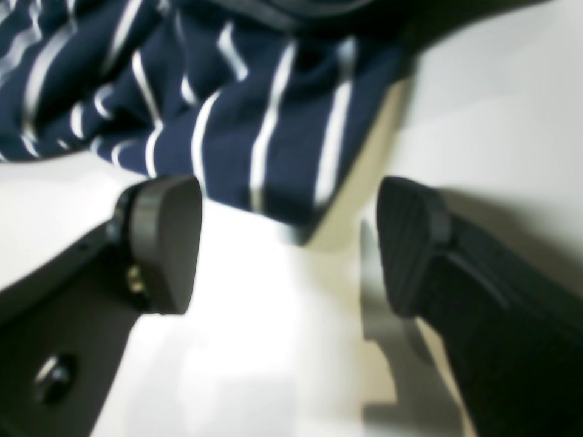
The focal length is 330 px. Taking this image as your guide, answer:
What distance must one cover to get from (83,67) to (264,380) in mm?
190

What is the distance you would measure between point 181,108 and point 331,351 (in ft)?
0.451

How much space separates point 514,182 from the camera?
0.125 m

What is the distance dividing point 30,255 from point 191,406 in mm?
156

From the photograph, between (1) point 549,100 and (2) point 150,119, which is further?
(2) point 150,119

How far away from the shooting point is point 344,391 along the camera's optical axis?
0.459 ft

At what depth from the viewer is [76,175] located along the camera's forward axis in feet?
0.697

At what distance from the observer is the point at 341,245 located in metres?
0.144

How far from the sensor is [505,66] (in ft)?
0.423

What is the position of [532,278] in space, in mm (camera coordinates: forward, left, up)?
(62, -44, -11)

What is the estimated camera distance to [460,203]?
130 mm

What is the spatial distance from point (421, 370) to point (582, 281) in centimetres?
6.4

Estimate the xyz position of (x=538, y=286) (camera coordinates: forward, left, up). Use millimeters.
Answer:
(59, -44, -12)

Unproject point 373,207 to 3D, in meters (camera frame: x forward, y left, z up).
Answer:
(0.141, -0.034, 0.005)

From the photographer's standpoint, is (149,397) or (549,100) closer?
(549,100)

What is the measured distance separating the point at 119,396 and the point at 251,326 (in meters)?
0.092

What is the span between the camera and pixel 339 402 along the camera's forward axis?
14.0cm

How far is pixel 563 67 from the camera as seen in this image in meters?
0.122

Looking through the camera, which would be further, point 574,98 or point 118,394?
point 118,394

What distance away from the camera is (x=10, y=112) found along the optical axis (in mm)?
198

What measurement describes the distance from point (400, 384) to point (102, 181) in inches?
7.69
